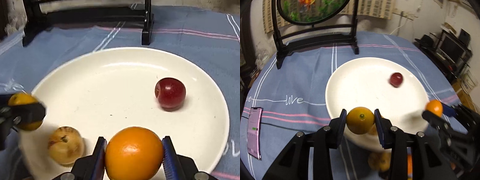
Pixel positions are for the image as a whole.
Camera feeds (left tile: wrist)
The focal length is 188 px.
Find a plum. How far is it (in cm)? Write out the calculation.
Location: (170, 93)
Opposite edges: (155, 94), (185, 94)
Apparent size = 185 - 155 = 30 px
Actual size ≈ 3.8 cm
Distance from the camera = focal length × actual size / apparent size = 188 × 3.8 / 30 = 23.8 cm
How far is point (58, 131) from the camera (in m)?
0.184
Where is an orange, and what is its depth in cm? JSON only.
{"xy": [134, 156], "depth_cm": 9.6}
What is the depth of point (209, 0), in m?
0.891
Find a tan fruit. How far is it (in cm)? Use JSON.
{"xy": [66, 145], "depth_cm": 17.3}
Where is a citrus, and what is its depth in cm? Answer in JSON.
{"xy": [23, 99], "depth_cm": 15.8}
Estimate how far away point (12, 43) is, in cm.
45.0
